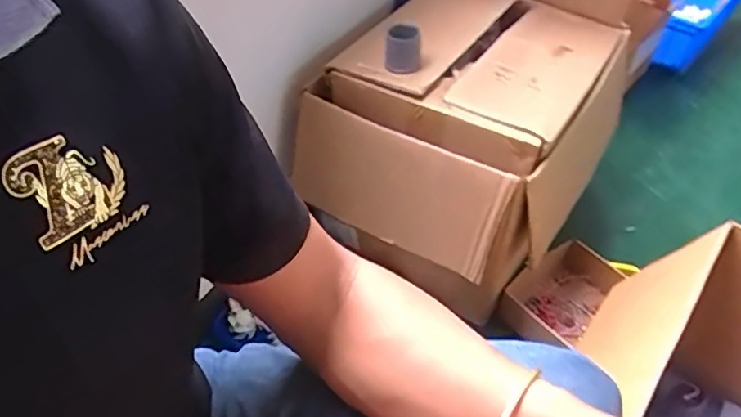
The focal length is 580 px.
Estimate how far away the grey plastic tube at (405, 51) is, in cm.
84.2
